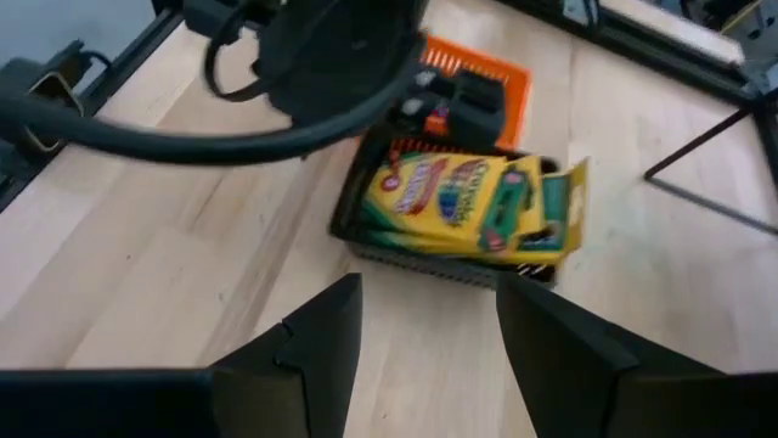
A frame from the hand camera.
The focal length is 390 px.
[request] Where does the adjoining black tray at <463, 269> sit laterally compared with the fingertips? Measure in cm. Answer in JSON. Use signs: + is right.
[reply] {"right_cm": 4.1}
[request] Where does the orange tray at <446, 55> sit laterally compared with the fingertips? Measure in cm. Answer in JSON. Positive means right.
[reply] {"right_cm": 4.2}
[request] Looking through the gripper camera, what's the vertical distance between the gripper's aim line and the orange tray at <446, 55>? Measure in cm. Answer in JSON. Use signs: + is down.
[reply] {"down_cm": -7.3}
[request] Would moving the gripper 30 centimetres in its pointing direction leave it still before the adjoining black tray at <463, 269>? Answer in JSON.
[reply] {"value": false}
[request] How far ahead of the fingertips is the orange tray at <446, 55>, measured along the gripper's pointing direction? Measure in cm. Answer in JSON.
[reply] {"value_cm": 31.8}
